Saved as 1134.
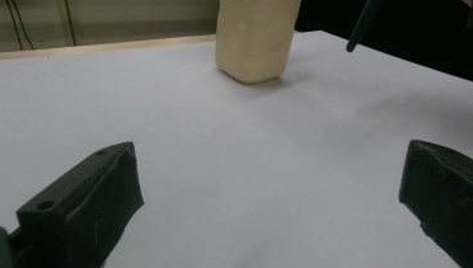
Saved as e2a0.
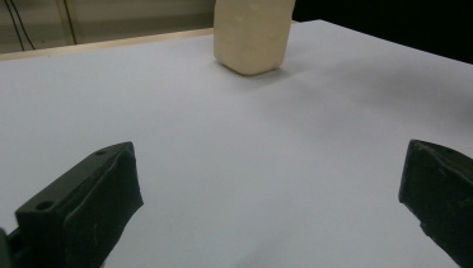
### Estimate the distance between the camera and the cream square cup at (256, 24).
32.1 centimeters

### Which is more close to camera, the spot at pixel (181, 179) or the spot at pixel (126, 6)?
The spot at pixel (181, 179)

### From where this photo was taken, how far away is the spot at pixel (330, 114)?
30.5 centimeters

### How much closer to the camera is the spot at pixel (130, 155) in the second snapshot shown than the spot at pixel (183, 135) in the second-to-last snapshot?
16.9 centimeters

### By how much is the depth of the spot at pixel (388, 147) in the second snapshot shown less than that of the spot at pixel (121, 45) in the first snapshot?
23.1 centimeters

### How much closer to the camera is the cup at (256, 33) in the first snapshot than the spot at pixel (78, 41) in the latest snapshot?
102.6 centimeters

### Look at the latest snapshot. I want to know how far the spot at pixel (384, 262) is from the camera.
16.5 centimeters

